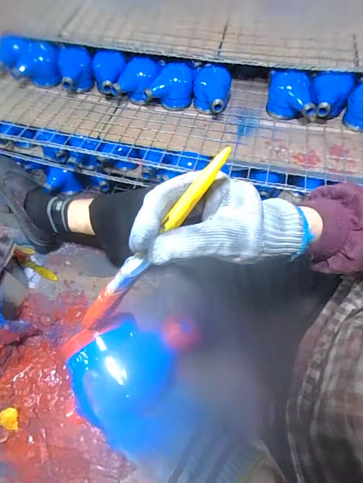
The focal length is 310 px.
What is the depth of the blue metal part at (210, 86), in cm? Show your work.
Edge pixels: (212, 64), (212, 114)
Real span parallel to the image plane ≈ 11.4 cm
Span in the image = 114 − 64 = 50 px
Depth = focal length × real span ÷ span in the image = 310 × 11.4 ÷ 50 = 70.7 cm
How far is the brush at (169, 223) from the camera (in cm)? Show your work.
Edge pixels: (230, 147), (84, 329)
Real span parallel to the image plane ≈ 17.2 cm
Span in the image = √((230 − 84)² + (329 − 147)²) = 233 px
Depth = focal length × real span ÷ span in the image = 310 × 17.2 ÷ 233 = 22.9 cm
